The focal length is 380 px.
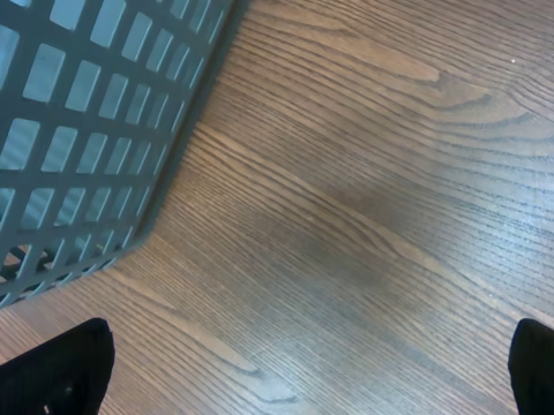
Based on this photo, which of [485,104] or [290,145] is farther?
[290,145]

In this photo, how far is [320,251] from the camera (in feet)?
1.01

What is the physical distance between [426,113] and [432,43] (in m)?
0.05

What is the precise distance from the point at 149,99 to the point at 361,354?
0.25 m

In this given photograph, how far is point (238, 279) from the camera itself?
0.33 metres

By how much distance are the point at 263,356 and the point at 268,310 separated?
0.135ft

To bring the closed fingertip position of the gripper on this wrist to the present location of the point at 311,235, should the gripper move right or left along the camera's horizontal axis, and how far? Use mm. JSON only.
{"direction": "right", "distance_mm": 22}

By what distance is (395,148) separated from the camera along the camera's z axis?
0.934ft

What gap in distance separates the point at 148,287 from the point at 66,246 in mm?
128

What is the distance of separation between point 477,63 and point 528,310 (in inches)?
7.24

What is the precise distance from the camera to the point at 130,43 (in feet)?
0.70

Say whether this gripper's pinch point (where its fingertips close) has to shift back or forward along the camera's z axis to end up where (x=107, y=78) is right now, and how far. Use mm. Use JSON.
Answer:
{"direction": "forward", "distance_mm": 114}

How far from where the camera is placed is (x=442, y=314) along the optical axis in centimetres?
27.5

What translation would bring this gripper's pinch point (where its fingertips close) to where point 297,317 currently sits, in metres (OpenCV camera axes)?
(0.011, 0.059, 0.220)

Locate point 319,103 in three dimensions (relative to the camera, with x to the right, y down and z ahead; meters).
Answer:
(0.035, -0.085, 0.305)

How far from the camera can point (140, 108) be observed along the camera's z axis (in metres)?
0.25

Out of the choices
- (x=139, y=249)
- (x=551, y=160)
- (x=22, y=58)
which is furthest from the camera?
(x=139, y=249)

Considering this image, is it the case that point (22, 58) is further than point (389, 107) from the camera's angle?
No

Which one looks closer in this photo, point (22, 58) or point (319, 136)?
point (22, 58)

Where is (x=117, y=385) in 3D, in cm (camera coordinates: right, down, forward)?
(-15.7, 17.6, 37.9)

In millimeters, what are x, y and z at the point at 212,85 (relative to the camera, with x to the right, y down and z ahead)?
(-56, -108, 336)

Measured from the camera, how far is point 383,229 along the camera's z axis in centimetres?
28.9

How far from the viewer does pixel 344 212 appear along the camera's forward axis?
11.77 inches

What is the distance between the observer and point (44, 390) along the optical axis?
78 mm

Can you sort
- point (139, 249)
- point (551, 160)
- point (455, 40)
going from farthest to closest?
point (139, 249)
point (455, 40)
point (551, 160)

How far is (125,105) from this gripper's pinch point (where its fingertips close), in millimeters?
194

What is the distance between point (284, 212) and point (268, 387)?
0.503 ft
